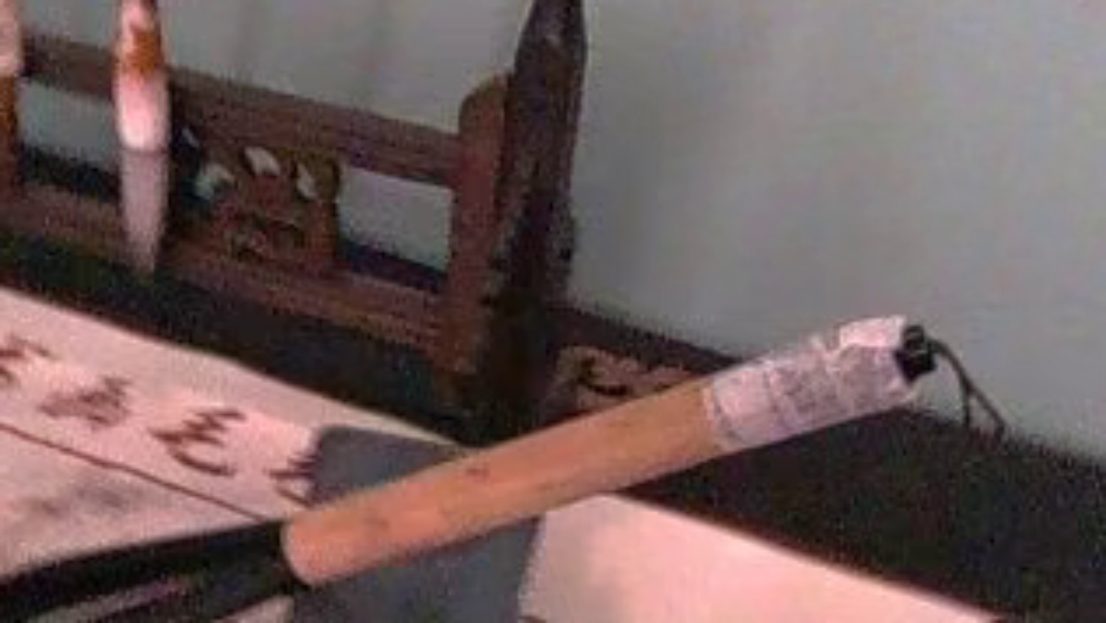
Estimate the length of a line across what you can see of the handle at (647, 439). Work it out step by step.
Physical span ≈ 11.6 cm
Edge pixels: (287, 560), (924, 348)
Span in pixels = √((924 - 287)² + (560 - 348)²) = 671 px
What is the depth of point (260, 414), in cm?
39.4
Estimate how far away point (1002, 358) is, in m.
0.438
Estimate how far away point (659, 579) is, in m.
0.359
